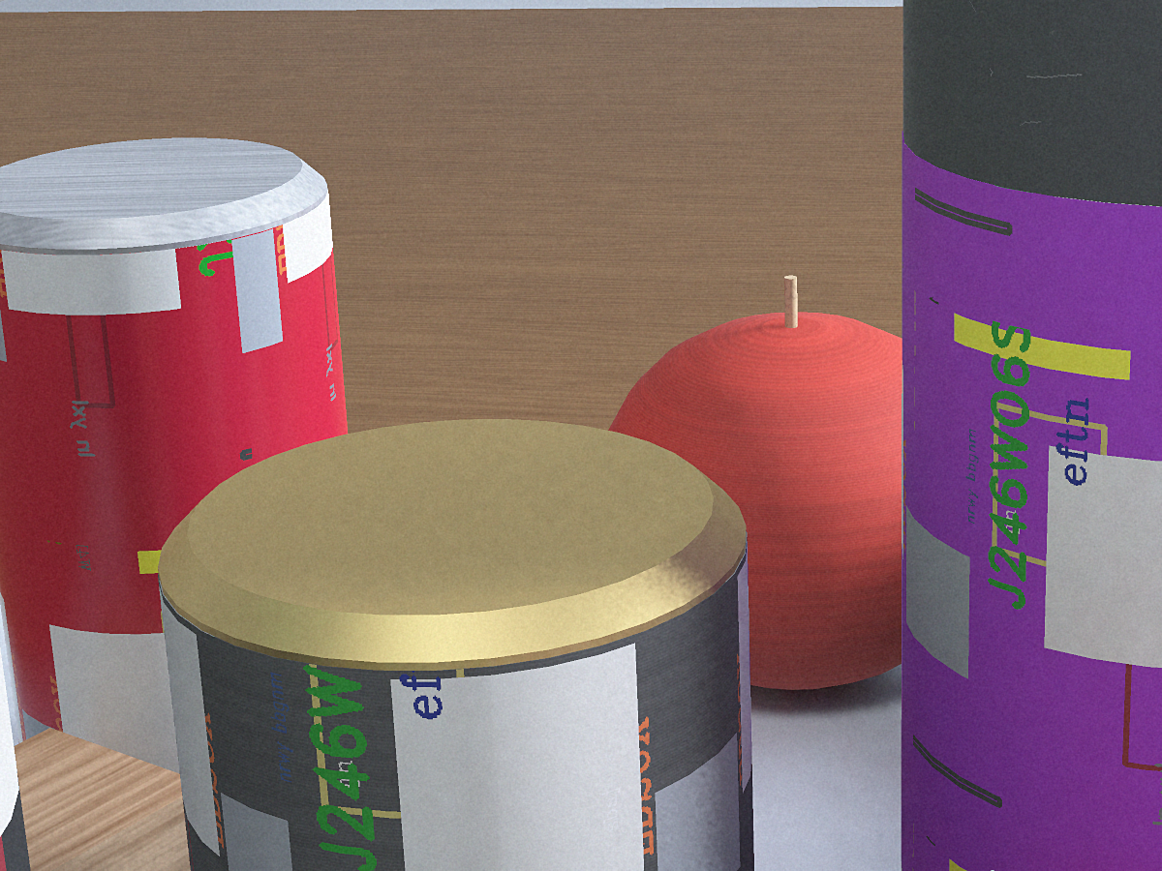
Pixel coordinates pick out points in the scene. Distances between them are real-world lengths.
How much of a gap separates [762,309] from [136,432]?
2457 millimetres

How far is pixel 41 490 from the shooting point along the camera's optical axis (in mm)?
422

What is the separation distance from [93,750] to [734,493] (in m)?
0.129

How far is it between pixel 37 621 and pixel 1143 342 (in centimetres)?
22.4

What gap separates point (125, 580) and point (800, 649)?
133mm

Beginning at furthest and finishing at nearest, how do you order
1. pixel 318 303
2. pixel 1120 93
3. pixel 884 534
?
pixel 884 534 → pixel 318 303 → pixel 1120 93

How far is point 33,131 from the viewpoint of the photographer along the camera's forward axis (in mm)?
3918

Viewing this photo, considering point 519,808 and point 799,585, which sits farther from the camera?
point 799,585

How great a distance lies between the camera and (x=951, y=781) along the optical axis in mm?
323

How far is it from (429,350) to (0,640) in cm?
221.6

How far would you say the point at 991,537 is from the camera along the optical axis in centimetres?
30.5

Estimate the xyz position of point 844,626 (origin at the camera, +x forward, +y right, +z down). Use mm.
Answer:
(471, 51, 37)

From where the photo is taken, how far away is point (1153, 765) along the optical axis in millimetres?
301

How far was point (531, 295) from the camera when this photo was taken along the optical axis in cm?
294.1

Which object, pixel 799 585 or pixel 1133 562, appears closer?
pixel 1133 562

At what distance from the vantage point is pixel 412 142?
12.226ft

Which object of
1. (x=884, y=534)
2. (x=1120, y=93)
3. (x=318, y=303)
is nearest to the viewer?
(x=1120, y=93)

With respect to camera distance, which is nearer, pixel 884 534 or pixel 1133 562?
pixel 1133 562

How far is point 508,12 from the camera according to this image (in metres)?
4.733

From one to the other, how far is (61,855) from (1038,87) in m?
0.201

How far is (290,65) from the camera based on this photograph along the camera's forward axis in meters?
4.333

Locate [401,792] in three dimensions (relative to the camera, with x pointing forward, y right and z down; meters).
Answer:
(0.282, -0.021, 0.041)

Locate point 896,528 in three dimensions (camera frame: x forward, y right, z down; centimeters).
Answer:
(46.7, 6.0, 1.8)
